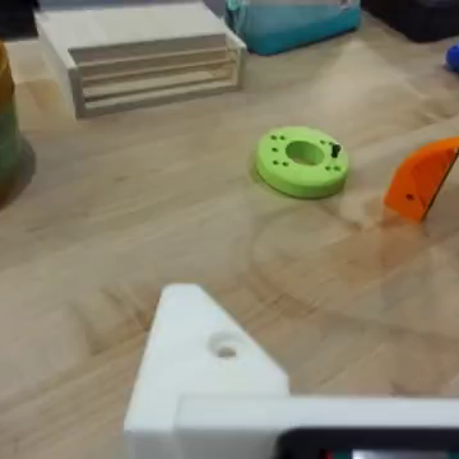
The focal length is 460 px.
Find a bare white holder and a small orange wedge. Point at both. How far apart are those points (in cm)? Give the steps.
Bare white holder: at (203, 364), depth ≈ 10.4 cm
Small orange wedge: at (425, 177), depth ≈ 39.7 cm
Offset across the image ≈ 15.9 cm
Depth offset = 39.7 − 10.4 = 29.3 cm
Distance = √(offset across the image² + depth offset²) = √(15.9² + 29.3²) = 33.3 cm
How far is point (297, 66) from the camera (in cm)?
59.4
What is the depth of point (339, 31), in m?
0.673
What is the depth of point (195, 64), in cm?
50.1
